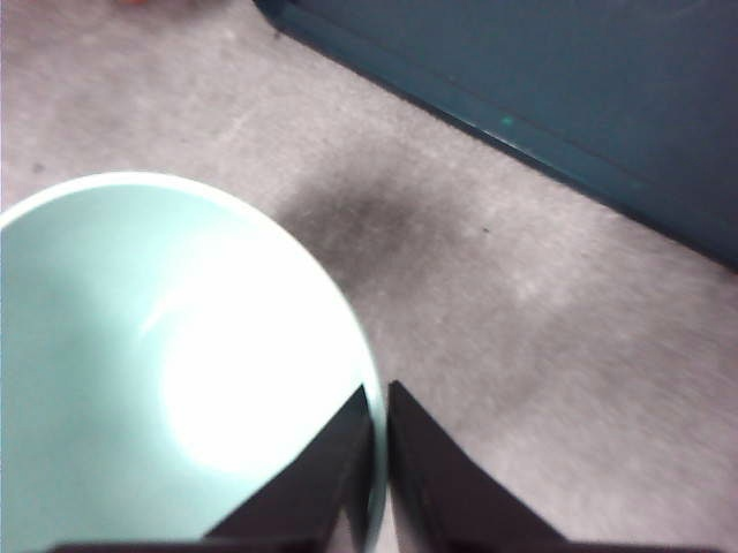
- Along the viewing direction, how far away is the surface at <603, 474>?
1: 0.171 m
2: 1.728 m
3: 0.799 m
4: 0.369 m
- 1: 0.171 m
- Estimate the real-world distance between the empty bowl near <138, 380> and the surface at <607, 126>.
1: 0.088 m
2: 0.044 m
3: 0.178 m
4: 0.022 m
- 3: 0.178 m
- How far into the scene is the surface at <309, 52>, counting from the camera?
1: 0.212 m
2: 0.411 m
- 1: 0.212 m
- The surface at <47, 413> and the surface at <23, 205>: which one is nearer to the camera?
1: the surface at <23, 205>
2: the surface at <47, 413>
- 1: the surface at <23, 205>
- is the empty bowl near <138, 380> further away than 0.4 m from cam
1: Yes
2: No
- 2: No
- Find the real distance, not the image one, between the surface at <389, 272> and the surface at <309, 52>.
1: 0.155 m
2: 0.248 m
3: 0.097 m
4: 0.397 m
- 3: 0.097 m
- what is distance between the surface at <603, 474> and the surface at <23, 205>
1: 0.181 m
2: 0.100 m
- 1: 0.181 m
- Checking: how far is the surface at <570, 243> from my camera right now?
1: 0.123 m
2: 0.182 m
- 2: 0.182 m
